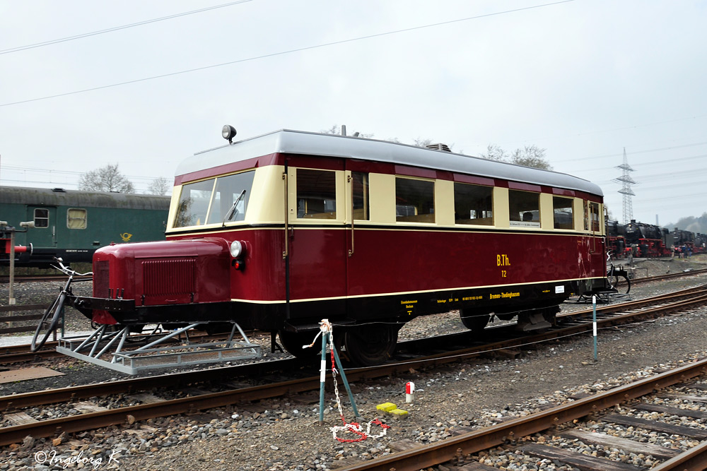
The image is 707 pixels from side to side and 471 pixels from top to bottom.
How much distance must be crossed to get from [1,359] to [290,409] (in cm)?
529

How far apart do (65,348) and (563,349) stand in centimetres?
808

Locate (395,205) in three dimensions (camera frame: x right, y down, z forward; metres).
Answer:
(0.59, -0.42, 7.65)

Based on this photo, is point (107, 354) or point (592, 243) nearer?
point (107, 354)

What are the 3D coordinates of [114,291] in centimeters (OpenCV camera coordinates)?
(-276, 65, 636)

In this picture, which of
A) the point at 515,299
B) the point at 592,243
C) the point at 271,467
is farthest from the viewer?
the point at 592,243

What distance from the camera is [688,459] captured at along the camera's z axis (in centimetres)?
438

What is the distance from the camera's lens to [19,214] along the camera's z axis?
64.5ft

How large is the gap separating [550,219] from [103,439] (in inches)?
331

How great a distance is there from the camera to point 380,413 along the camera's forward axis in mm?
6066

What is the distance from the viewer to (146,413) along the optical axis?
19.0ft

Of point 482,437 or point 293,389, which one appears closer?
point 482,437

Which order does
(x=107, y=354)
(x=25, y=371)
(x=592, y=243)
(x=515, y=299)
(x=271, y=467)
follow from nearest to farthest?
(x=271, y=467) → (x=107, y=354) → (x=25, y=371) → (x=515, y=299) → (x=592, y=243)

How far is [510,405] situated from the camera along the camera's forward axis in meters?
6.37

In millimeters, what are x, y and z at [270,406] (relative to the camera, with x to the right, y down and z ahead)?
(-955, 1966, 6312)

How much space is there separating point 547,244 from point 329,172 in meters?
5.26

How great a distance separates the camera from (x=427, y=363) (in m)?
8.43

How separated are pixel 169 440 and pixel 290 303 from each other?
81.2 inches

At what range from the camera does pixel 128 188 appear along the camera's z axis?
6669 centimetres

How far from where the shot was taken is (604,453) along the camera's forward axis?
189 inches

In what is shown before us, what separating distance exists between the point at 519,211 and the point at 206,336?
6.01 meters

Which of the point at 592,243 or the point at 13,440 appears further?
the point at 592,243

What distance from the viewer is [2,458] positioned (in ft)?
15.5
